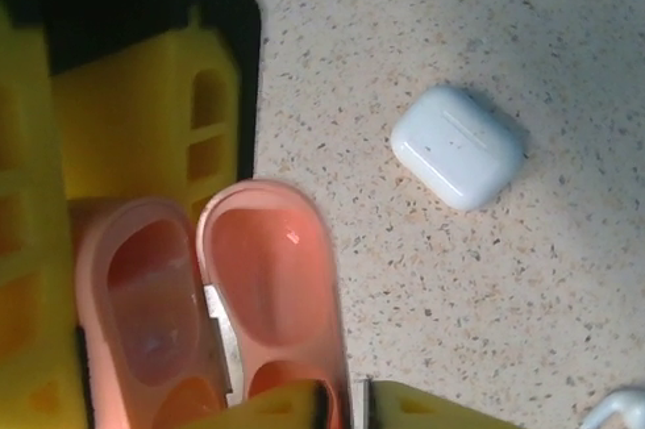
Lining up the fingers on the white earbud means moving them 12.1 centimeters to the right and 10.0 centimeters down.
The side-to-side move that centers the gripper on the shut white case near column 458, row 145 is 5.3 centimeters to the right.
The forward offset of the white earbud from the gripper's fingertips along the tool axis is 8.9 centimeters.
